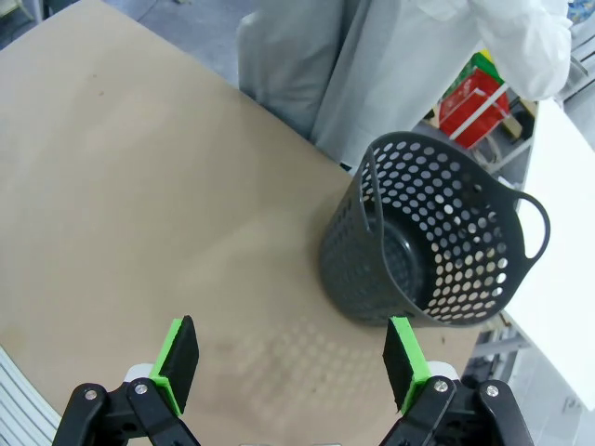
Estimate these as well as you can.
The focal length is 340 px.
range to point (112, 333): 15.2 inches
direct distance point (104, 72)–point (112, 333): 18.8 inches
camera range to point (509, 173): 86.8 inches
point (244, 125) or point (451, 107) nearer camera: Point (244, 125)
far object point (104, 72) vs point (184, 278): Point (104, 72)
lens-to-point (330, 126) distance: 21.1 inches
